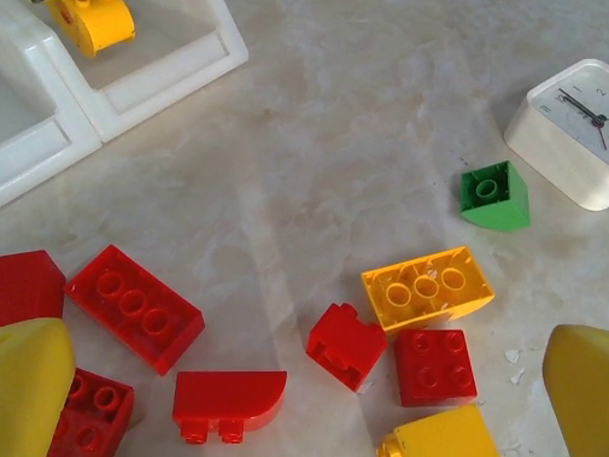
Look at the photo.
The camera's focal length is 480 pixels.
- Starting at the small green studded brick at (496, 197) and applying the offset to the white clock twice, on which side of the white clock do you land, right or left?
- Right.
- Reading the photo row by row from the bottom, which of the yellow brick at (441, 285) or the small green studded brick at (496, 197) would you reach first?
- The yellow brick.
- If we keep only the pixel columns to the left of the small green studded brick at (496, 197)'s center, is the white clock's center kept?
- No.
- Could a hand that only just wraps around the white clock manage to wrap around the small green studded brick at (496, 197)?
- Yes.
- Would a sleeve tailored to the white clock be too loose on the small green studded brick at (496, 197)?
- Yes.
